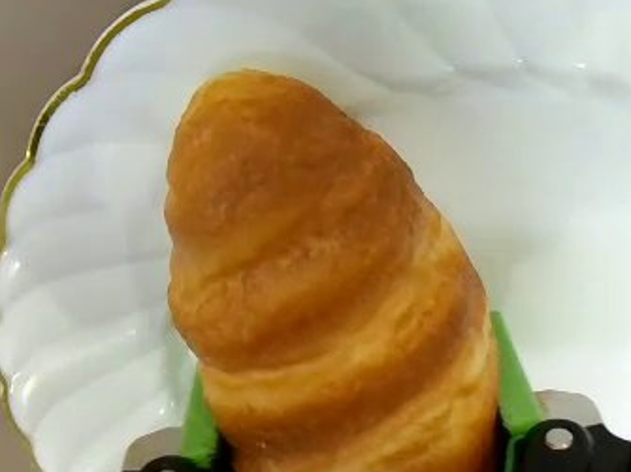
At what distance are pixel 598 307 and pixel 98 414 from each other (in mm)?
118

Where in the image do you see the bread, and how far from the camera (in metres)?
[330, 320], 0.102 metres

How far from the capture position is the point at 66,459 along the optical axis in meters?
0.162

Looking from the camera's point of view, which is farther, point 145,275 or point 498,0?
point 145,275

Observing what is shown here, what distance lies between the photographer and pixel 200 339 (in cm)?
10.7

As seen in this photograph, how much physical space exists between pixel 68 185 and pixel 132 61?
0.093ft

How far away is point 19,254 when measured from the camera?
13.0cm

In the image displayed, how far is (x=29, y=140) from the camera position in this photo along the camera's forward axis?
0.119 m

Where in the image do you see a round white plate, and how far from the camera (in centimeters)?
[603, 87], 11.6 centimeters

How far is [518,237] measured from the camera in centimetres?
13.5

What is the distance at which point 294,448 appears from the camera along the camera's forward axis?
4.18 inches

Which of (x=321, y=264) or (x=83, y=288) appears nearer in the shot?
(x=321, y=264)

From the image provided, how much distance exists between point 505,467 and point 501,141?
2.30 inches

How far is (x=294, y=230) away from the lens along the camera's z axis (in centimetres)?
9.8

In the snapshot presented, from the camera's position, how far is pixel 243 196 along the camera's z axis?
0.098 metres

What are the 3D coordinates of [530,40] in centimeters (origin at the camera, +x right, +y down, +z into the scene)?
(3.7, -3.3, 11.1)

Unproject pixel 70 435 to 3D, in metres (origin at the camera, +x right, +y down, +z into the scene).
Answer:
(-0.060, 0.050, 0.158)
